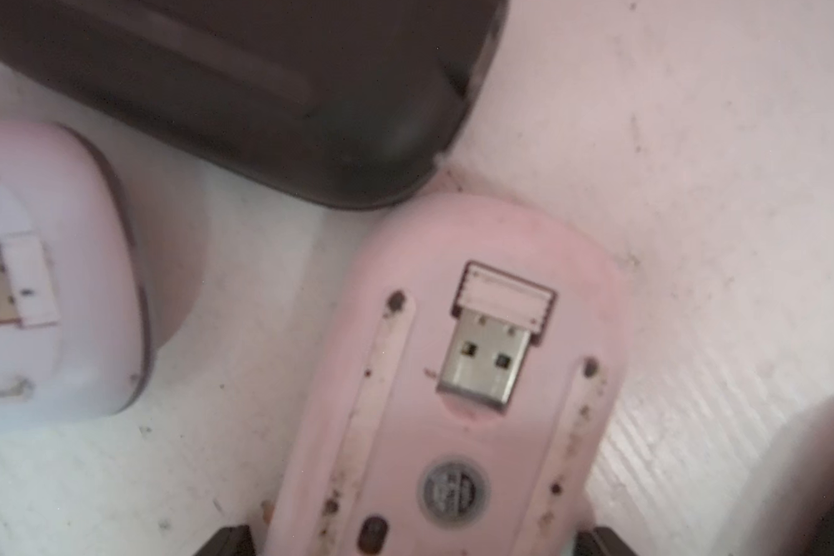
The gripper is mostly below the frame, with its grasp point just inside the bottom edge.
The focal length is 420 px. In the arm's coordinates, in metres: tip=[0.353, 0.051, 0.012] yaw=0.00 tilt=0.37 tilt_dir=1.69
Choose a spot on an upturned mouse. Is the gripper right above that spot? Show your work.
Upturned mouse: pixel (446, 447)
Where the gripper would land: (424, 546)
Offset right in the image ≈ 0.004 m
Offset up in the image ≈ 0.031 m
Image right, in the arm's axes = (cos(yaw), sin(yaw)) = (cos(0.00), sin(0.00)) = (1.000, 0.000)
Image up, in the arm's axes = (-sin(yaw), cos(yaw)) = (0.000, 1.000)
Move = offset right * image right + offset up * image up = 0.004 * (1.000, 0.000) + 0.031 * (0.000, 1.000) = (0.004, 0.031) m
Goal = tip + move = (0.353, 0.051) + (0.004, 0.031) = (0.357, 0.082) m
Length of the move = sqrt(0.004^2 + 0.031^2) = 0.031 m
Lined up (within 0.02 m)? 0.031 >= 0.02, so no
